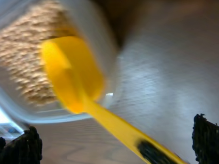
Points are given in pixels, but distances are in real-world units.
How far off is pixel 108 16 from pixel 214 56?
0.369 ft

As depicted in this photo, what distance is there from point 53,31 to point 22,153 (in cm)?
10.1

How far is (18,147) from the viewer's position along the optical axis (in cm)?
7.7

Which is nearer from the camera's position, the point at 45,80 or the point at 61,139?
the point at 45,80

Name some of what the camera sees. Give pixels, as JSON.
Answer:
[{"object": "yellow plastic scoop", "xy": [72, 75]}]

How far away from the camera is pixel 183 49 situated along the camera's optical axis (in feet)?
0.50

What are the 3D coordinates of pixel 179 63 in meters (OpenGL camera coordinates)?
(0.074, 0.020, -0.160)

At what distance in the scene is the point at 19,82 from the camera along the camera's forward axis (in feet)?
0.61

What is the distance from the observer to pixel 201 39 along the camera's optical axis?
141 millimetres

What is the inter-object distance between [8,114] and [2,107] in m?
0.02

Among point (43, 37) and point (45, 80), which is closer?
point (43, 37)

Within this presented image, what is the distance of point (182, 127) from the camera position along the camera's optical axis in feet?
0.67

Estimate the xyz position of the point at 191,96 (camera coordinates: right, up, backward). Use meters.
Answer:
(0.095, -0.017, -0.176)

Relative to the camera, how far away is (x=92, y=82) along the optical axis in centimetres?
13.9

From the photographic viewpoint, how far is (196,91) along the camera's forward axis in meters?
0.17

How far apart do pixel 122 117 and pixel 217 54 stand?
0.14m

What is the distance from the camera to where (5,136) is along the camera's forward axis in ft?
1.32

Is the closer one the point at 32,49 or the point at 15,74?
the point at 32,49
